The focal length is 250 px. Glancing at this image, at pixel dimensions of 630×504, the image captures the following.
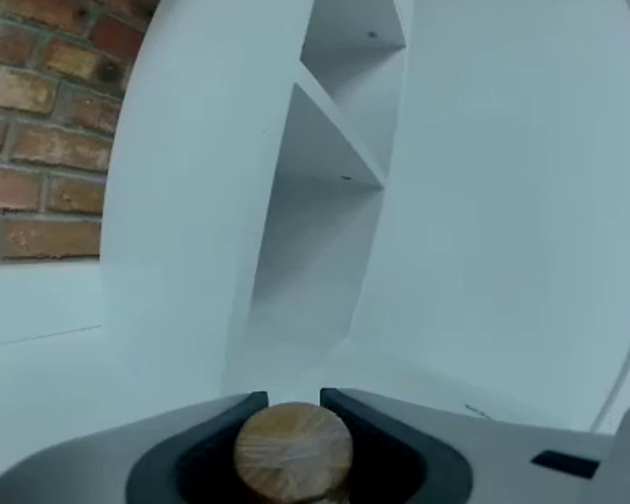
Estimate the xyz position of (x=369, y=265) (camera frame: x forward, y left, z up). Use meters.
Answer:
(0.399, -0.089, -0.021)

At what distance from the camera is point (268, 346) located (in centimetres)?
29.1

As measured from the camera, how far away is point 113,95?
248 mm

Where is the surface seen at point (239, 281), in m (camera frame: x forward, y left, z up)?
(0.133, 0.042, -0.016)

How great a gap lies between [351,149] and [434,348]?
325mm

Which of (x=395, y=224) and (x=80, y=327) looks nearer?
(x=80, y=327)

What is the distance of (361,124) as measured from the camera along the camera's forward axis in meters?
0.374

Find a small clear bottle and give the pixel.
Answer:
(292, 457)

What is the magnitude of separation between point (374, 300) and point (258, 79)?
35.0 centimetres

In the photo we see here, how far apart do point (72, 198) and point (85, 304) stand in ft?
0.489

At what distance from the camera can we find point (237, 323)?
0.136 metres

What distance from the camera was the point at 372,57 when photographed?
362 millimetres

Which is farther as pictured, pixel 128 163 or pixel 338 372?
pixel 338 372

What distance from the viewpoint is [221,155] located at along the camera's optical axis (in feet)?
0.451

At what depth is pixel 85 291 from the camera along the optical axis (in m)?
0.209

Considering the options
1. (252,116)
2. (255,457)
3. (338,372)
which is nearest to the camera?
(255,457)

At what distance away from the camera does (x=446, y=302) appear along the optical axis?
359mm

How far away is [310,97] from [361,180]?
20.6cm
